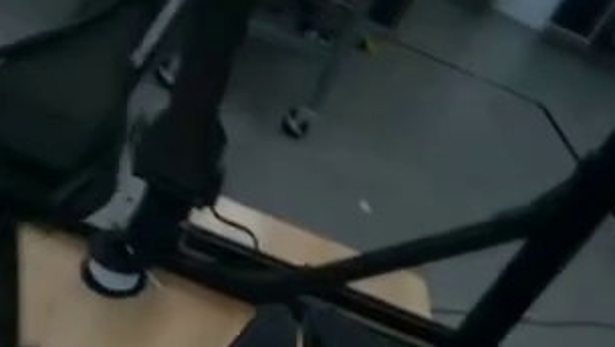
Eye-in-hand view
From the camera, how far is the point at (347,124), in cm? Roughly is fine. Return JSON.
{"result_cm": 327}

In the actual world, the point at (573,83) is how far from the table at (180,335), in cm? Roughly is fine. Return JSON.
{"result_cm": 538}

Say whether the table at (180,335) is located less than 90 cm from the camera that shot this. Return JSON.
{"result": true}

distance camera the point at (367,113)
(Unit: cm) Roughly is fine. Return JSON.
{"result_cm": 350}

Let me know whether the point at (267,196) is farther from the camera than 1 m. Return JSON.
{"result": true}

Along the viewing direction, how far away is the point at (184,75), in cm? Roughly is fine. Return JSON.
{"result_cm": 55}

